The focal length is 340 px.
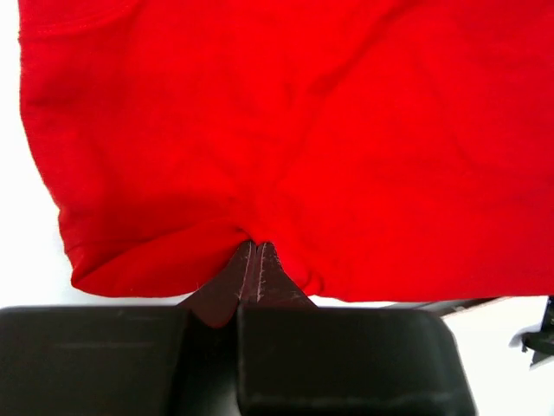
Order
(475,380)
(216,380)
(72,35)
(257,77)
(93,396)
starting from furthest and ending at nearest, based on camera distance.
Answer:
1. (475,380)
2. (257,77)
3. (72,35)
4. (216,380)
5. (93,396)

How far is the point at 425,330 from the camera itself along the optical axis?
33 mm

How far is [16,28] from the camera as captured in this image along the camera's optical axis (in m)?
0.160

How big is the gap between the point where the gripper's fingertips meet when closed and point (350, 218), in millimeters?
85

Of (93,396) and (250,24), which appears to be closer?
(93,396)

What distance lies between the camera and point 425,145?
0.211 meters

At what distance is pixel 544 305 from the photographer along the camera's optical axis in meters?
0.421

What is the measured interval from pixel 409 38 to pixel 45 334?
0.219 meters

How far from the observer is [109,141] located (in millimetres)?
167

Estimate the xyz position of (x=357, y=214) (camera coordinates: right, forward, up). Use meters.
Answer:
(0.055, 0.214, -0.002)

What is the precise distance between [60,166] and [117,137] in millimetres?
30

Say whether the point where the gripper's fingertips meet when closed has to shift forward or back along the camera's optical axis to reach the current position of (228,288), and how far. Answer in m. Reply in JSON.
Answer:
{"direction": "back", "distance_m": 0.057}

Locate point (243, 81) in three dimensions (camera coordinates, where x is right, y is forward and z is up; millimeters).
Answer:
(-14, 177, 68)

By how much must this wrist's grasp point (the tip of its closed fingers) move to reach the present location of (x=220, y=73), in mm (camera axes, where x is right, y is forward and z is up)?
(-20, 23, 87)

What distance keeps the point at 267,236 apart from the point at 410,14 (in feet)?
0.488

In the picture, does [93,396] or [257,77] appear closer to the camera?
[93,396]

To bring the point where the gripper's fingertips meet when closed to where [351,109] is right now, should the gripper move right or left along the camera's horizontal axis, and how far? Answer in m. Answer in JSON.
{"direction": "right", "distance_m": 0.052}

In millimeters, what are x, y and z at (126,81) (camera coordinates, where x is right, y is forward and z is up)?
(-69, 161, 62)

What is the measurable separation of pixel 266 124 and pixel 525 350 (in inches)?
18.45

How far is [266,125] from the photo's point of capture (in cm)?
18.8

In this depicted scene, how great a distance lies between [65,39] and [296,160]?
12.7 cm

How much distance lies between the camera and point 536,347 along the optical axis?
41.6 cm

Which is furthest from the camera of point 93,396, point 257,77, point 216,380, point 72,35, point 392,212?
point 392,212

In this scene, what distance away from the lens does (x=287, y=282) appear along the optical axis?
0.316 ft

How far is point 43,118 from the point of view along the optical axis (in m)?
0.155

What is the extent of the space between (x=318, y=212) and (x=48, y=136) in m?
0.147

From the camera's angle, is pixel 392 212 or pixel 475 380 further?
pixel 475 380
